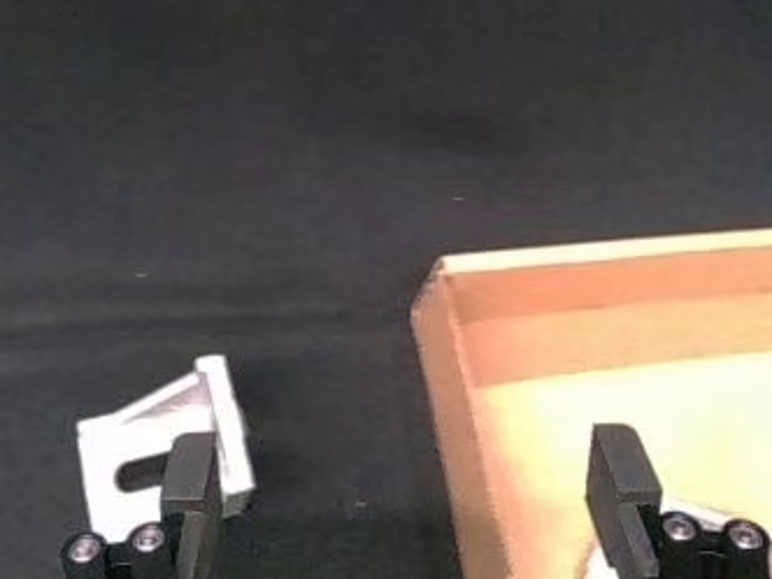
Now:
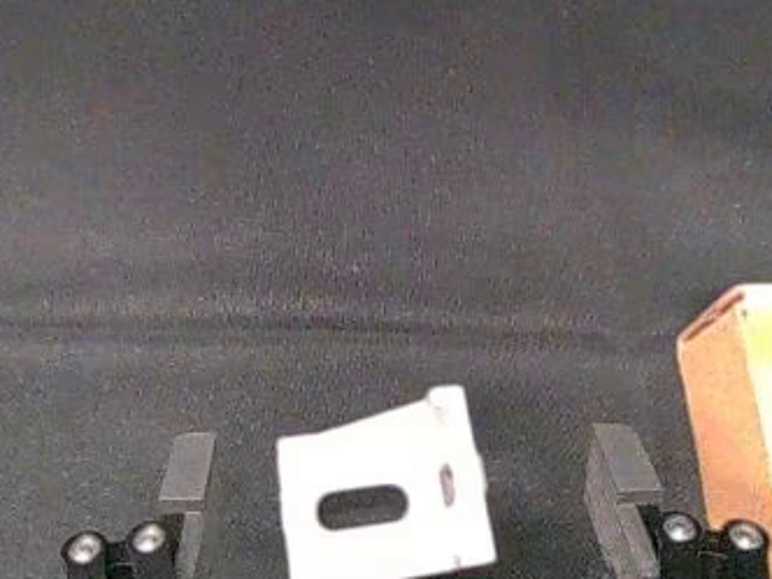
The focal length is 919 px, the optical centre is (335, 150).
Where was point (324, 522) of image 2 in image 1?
[122, 486]
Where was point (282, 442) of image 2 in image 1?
[81, 425]
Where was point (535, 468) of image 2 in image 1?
[300, 424]
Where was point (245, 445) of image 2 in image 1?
[51, 433]
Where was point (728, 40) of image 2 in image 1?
[447, 64]
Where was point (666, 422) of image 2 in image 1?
[404, 375]
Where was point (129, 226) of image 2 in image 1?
out of view
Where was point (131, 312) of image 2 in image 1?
out of view
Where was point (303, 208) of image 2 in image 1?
[93, 228]
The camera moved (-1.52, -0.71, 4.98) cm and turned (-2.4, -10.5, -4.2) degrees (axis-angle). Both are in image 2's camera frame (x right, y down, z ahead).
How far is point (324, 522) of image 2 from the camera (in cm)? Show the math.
Match in image 1: (122, 486)
Lens distortion: small
With the camera's turn undone = (122, 486) rotated by (2.4, 10.5, 4.2) degrees = (274, 425)
Shift in y = 425 - 522 = -97 px
Pixels from centre = 425 - 150 = 275 px
Depth = (focal length · move down - pixels from centre · move ahead) / shift = (919 · (-0.71) - 275 · 4.98) / (-97) = (-652.49 - 1369.5) / (-97) = -2021.99 / (-97) = 20.8 cm
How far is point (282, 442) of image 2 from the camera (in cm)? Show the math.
Match in image 1: (81, 425)
Lens distortion: small
With the camera's turn undone = (81, 425) rotated by (2.4, 10.5, 4.2) degrees = (240, 363)
Shift in y = 363 - 442 = -79 px
Pixels from centre = 363 - 150 = 213 px
Depth = (focal length · move down - pixels from centre · move ahead) / shift = (919 · (-0.71) - 213 · 4.98) / (-79) = (-652.49 - 1060.74) / (-79) = -1713.23 / (-79) = 21.7 cm
